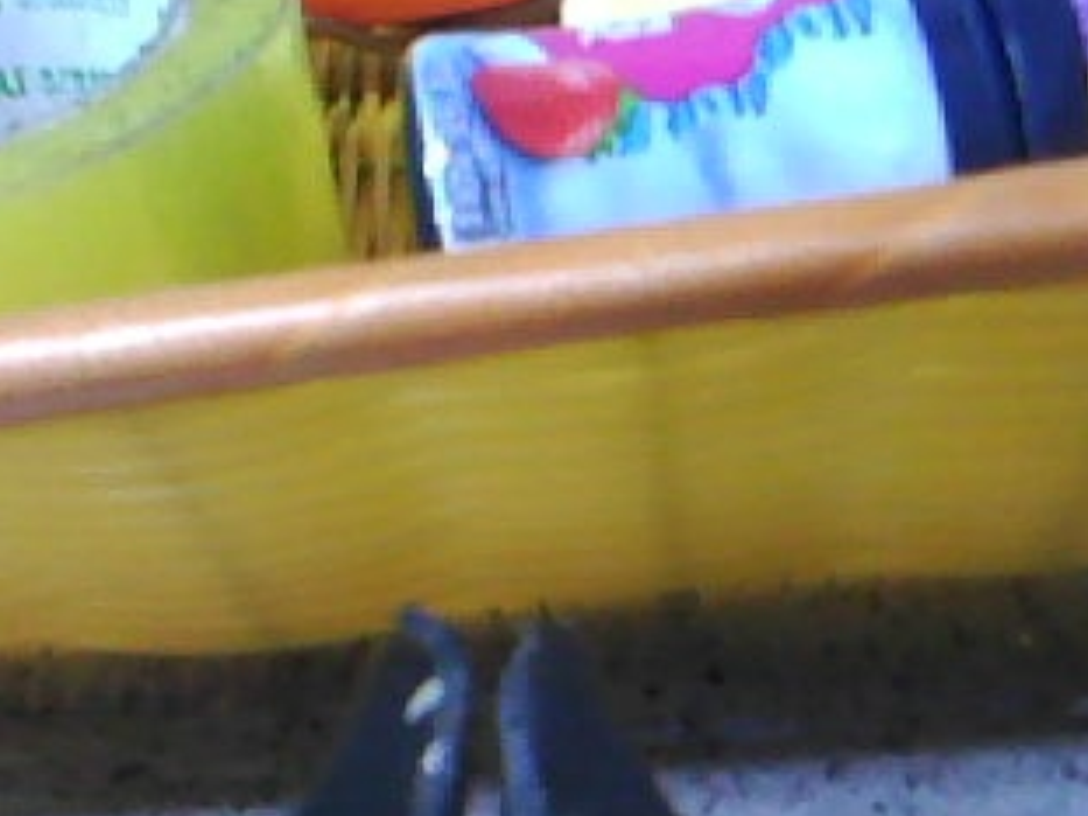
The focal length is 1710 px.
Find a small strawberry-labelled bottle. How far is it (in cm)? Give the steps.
Pixel: (890, 71)
Opposite edges: (415, 155), (1079, 29)
Size in pixels = sqrt((1079 - 415)^2 + (155 - 29)^2) = 676 px
Real size: about 7.8 cm
Distance = focal length * real size / size in pixels = 1710 * 7.8 / 676 = 19.7 cm
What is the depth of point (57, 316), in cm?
14.1
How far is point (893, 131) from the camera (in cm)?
19.8
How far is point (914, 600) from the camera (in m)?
0.196
